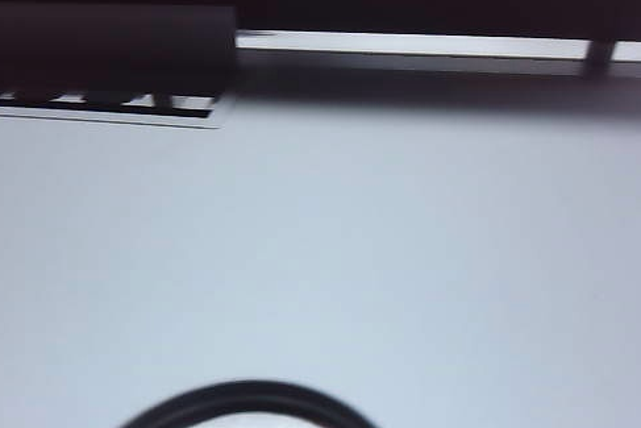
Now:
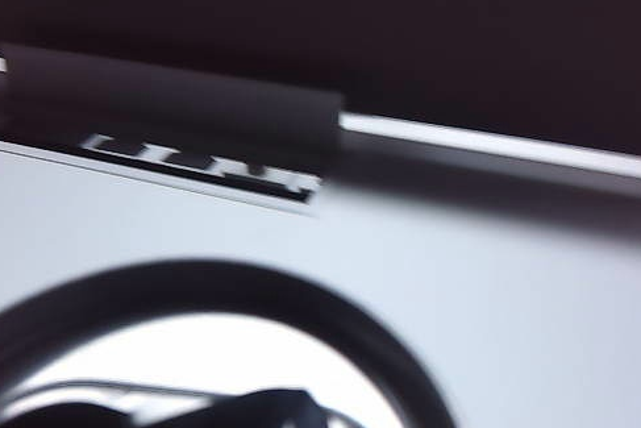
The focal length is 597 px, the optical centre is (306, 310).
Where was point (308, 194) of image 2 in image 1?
[211, 111]
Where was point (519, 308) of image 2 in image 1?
[418, 184]
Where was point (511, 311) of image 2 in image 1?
[411, 187]
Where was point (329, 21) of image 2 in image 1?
out of view
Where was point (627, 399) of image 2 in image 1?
[522, 246]
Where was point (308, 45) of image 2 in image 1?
out of view
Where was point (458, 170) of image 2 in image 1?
[356, 72]
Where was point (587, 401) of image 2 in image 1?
[485, 253]
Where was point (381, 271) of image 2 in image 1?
[283, 170]
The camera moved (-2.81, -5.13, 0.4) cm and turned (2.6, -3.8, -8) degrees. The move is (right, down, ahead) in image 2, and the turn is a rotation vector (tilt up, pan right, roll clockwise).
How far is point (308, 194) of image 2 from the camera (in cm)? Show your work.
Match in image 1: (211, 111)
Lens distortion: small
With the camera's turn undone = (211, 111) rotated by (-2.6, 3.8, 8) degrees = (278, 134)
Parallax in y = 134 − 194 = -60 px
Pixels from centre = 134 − 310 = -176 px
Depth = (focal length × move down − pixels from centre × move ahead) / parallax = (597 × (-5.13) − (-176) × 0.4) / (-60) = (-3062.61 − (-70.4)) / (-60) = -2992.21 / (-60) = 49.9 cm
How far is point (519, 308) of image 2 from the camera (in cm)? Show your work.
Match in image 1: (418, 184)
Lens distortion: small
With the camera's turn undone = (418, 184) rotated by (-2.6, 3.8, 8) degrees = (473, 230)
Parallax in y = 230 − 308 = -78 px
Pixels from centre = 230 − 310 = -80 px
Depth = (focal length × move down − pixels from centre × move ahead) / parallax = (597 × (-5.13) − (-80) × 0.4) / (-78) = (-3062.61 − (-32)) / (-78) = -3030.61 / (-78) = 38.9 cm
